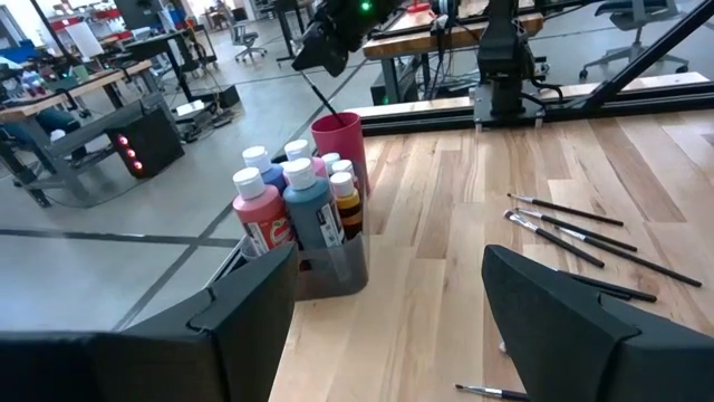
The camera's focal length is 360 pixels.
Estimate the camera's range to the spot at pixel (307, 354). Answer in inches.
14.7 inches
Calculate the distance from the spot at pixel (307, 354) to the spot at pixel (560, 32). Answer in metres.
4.934 metres
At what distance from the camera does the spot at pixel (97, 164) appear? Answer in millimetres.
3704 millimetres
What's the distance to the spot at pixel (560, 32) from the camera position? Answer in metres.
4.131 metres
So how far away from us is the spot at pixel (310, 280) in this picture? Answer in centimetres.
41.2 centimetres
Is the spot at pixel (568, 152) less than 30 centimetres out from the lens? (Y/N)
N
